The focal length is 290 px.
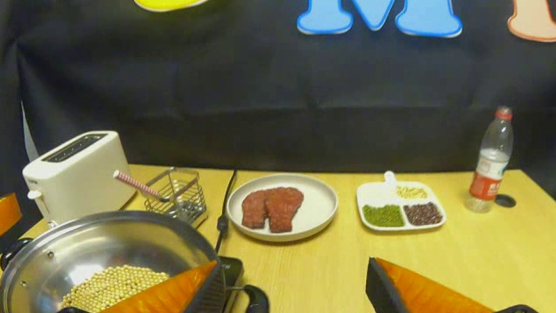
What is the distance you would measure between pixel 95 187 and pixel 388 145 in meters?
0.616

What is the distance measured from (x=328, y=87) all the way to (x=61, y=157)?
21.99 inches

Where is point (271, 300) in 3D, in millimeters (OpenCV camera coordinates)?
(-11, 222, 341)

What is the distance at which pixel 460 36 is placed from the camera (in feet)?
1.538

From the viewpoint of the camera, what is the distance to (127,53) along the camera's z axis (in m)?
0.604

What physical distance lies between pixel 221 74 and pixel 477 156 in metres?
0.649

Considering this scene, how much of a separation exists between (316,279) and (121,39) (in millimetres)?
733

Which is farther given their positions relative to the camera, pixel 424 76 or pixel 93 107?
pixel 93 107

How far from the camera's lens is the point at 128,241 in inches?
12.98

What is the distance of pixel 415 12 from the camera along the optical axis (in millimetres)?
471

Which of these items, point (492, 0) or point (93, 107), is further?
point (93, 107)

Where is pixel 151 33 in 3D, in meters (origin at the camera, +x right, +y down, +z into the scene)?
(-0.308, -0.330, 0.577)

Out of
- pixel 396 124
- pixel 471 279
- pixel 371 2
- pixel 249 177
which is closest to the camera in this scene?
pixel 471 279

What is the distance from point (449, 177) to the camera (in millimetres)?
594

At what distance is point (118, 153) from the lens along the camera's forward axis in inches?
20.43

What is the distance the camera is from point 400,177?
61.6cm

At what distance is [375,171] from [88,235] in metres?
0.595

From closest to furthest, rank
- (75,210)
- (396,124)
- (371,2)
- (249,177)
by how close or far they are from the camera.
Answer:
1. (75,210)
2. (371,2)
3. (396,124)
4. (249,177)

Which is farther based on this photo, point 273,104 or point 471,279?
point 273,104

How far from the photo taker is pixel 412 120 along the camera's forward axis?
1.877ft

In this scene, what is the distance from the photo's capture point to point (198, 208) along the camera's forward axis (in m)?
0.510

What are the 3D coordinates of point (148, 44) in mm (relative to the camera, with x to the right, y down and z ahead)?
(-316, -303, 589)

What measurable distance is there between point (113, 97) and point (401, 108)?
2.360ft
